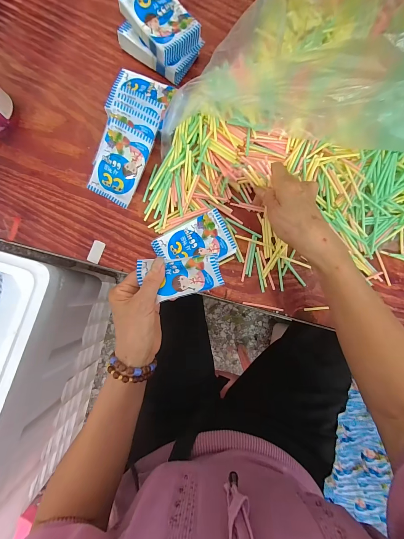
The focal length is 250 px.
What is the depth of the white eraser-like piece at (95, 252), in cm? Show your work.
Endpoints: (100, 241), (91, 263)
Real size ~ 3.4 cm
Size in pixels = sqrt((100 - 91)**2 + (263 - 241)**2) = 24 px
Depth = focal length * real size / size in pixels = 250 * 3.4 / 24 = 35.4 cm
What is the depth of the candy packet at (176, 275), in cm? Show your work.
Endpoints: (137, 282), (221, 275)
Real size ~ 10.0 cm
Size in pixels = sqrt((221 - 137)**2 + (282 - 275)**2) = 84 px
Depth = focal length * real size / size in pixels = 250 * 10.0 / 84 = 29.8 cm
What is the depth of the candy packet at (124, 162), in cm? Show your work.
Endpoints: (132, 127), (106, 198)
Real size ~ 10.8 cm
Size in pixels = sqrt((132 - 106)**2 + (198 - 127)**2) = 76 px
Depth = focal length * real size / size in pixels = 250 * 10.8 / 76 = 35.5 cm
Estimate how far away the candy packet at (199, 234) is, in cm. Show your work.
Endpoints: (156, 255), (223, 220)
Real size ~ 11.1 cm
Size in pixels = sqrt((223 - 156)**2 + (255 - 220)**2) = 76 px
Depth = focal length * real size / size in pixels = 250 * 11.1 / 76 = 36.5 cm
